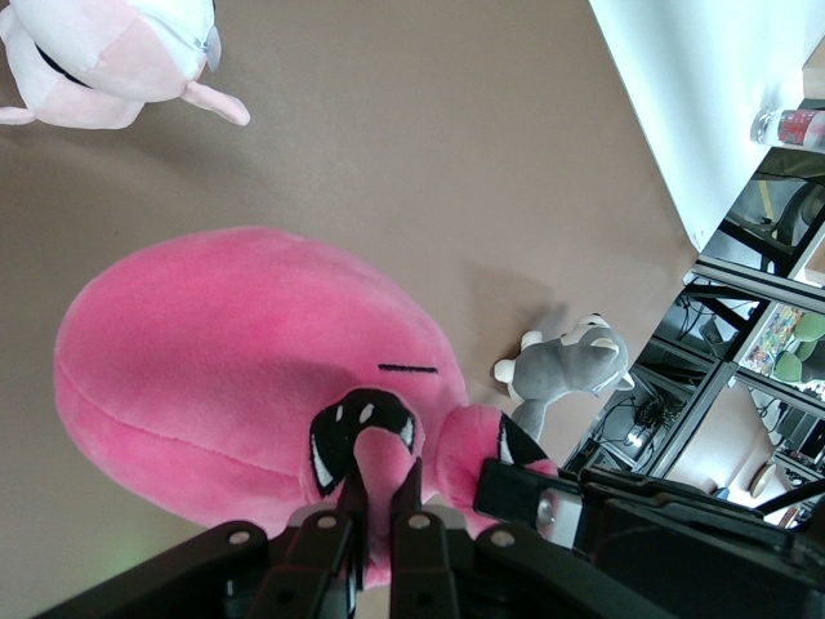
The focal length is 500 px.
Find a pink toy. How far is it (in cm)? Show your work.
Pixel: (239, 364)
Edges: (166, 508), (412, 301)
Size in pixels = √((412 − 166)² + (508 − 301)²) = 322 px
True size ≈ 11.6 cm
Depth = focal length × true size / size in pixels = 500 × 11.6 / 322 = 18.0 cm
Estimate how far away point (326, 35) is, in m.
0.488
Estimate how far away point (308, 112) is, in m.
0.505
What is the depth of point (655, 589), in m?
0.176
